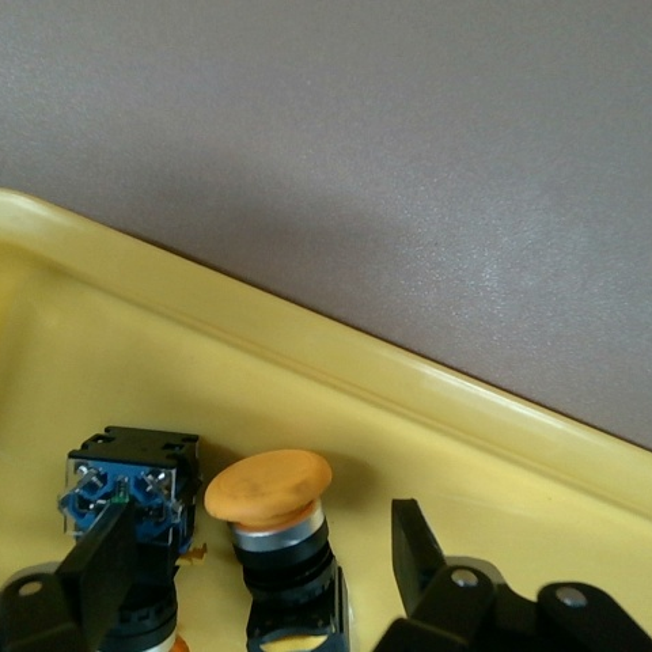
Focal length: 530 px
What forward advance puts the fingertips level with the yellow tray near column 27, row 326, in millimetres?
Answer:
20 millimetres.
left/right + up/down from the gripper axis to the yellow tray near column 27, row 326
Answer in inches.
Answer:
3.2 inches left, 2.3 inches up.
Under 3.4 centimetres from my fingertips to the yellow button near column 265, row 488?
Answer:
Yes.
